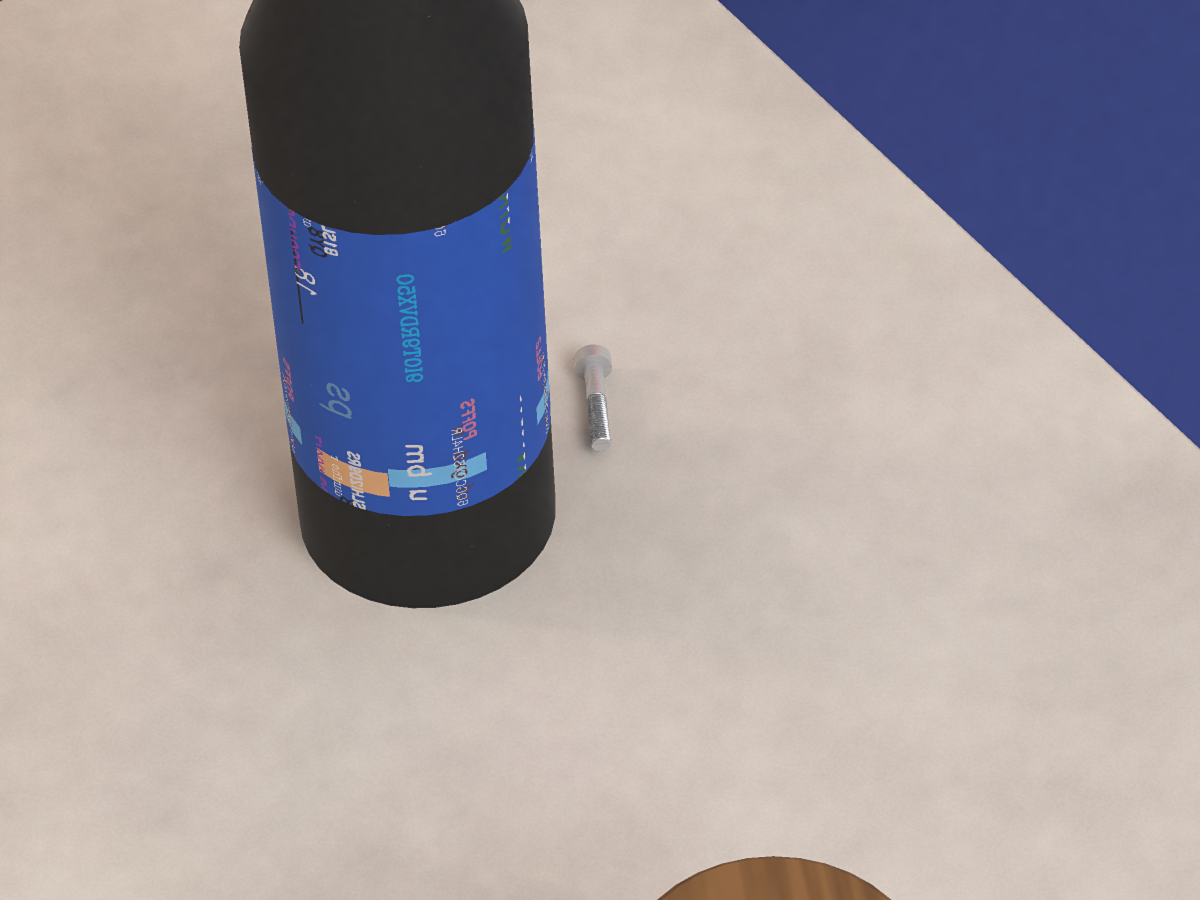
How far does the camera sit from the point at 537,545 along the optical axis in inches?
46.99

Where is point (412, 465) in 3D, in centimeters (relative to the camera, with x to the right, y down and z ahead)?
(-5.2, 0.4, 114.0)

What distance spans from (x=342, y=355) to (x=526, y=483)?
8.3 centimetres

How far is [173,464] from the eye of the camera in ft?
4.03

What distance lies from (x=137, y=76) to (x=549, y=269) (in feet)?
0.55

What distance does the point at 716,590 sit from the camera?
1.19m

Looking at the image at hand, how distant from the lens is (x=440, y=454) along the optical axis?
1138 mm

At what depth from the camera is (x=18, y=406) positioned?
4.086 ft

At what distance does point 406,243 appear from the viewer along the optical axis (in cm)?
107.8

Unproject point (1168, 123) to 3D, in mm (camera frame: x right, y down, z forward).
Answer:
(352, -202, 2536)

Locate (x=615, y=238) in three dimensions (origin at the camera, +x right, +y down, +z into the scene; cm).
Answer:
(0.5, -6.7, 128.7)

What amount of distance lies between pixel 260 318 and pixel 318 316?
0.16 m

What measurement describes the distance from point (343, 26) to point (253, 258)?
0.26 m

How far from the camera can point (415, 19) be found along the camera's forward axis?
1.04 metres

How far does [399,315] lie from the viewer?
109.7 cm

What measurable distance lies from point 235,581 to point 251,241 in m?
0.14

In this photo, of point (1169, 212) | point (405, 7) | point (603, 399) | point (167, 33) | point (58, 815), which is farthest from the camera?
point (1169, 212)

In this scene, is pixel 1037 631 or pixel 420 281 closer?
pixel 420 281

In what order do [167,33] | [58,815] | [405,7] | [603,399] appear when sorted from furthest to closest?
[167,33]
[603,399]
[58,815]
[405,7]

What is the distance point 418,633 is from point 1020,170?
1387mm

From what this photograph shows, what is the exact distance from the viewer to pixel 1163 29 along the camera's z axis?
2.60 m

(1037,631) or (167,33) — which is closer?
(1037,631)

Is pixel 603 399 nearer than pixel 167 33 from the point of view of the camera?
Yes
